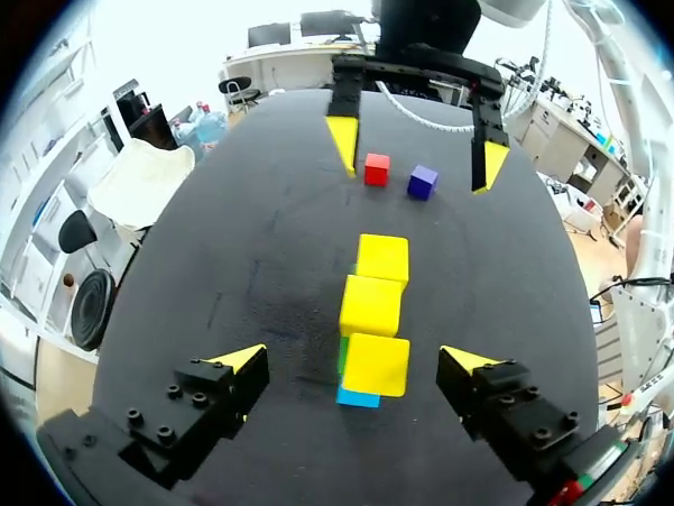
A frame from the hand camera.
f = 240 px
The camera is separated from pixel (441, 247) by 0.253 m.
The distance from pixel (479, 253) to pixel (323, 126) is 0.361 m.
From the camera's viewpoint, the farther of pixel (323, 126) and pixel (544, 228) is pixel (323, 126).
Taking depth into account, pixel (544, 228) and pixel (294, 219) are 0.382 m apart.
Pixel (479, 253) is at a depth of 0.247 m.
